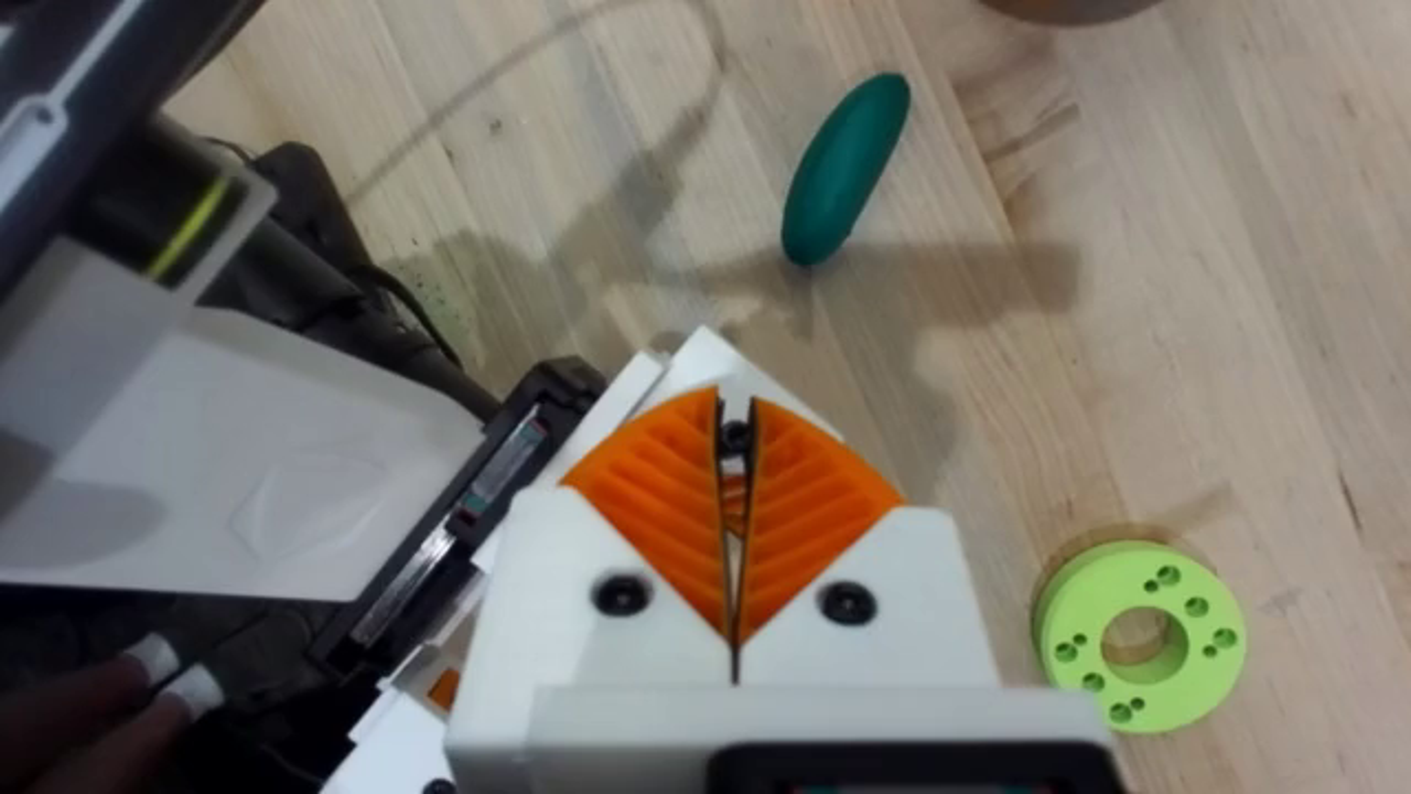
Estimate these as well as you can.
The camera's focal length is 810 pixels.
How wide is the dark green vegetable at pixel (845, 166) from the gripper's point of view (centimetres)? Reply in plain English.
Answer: The real-world width of the dark green vegetable at pixel (845, 166) is close to 3 cm.
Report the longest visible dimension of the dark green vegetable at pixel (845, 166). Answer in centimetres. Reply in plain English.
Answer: Along its longest axis, the dark green vegetable at pixel (845, 166) measures 9 cm.
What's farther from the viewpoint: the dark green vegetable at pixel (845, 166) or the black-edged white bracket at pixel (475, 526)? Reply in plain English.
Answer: Of the dark green vegetable at pixel (845, 166) and the black-edged white bracket at pixel (475, 526), the one farther from the camera is the dark green vegetable.
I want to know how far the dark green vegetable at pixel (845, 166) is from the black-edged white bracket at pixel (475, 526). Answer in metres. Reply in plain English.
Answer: The dark green vegetable at pixel (845, 166) and the black-edged white bracket at pixel (475, 526) sit about 0.21 m from each other.
